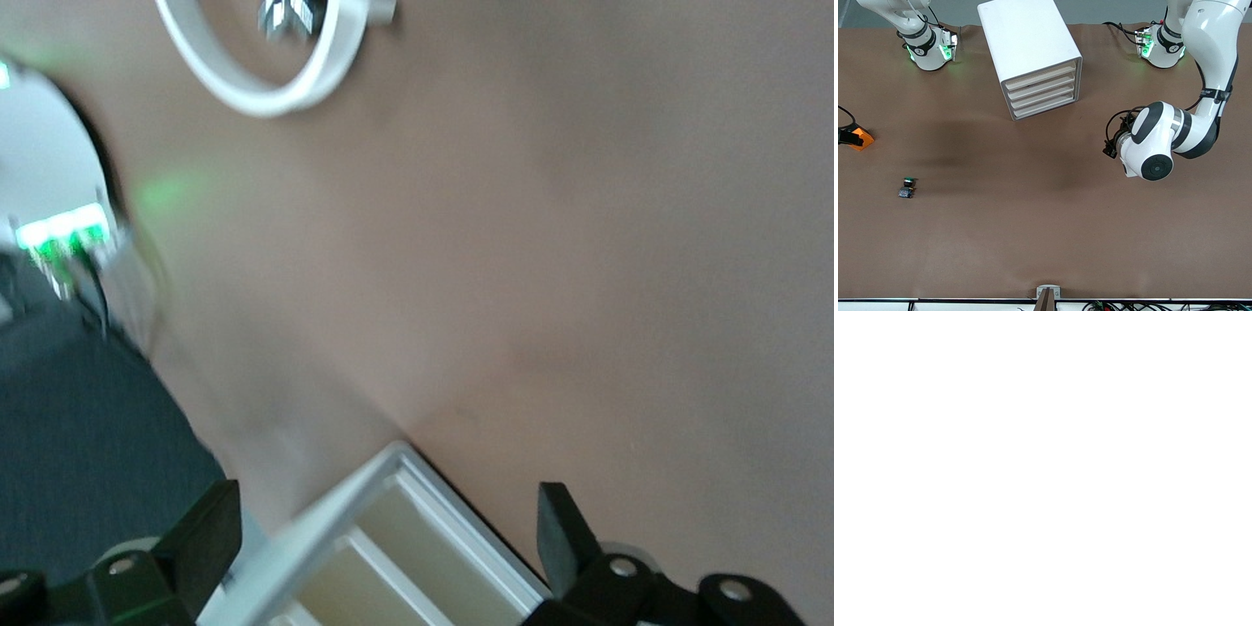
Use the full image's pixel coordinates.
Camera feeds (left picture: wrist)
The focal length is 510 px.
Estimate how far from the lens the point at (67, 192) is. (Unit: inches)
Maybe 18.8 inches.

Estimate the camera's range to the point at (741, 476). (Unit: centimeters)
About 28.3 centimeters from the camera.

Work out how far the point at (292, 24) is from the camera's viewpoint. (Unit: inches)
11.4 inches, roughly.

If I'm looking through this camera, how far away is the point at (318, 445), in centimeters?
Close to 53.9 centimeters.

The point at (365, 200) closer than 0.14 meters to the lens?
no

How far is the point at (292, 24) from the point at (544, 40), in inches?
roughly 5.9 inches

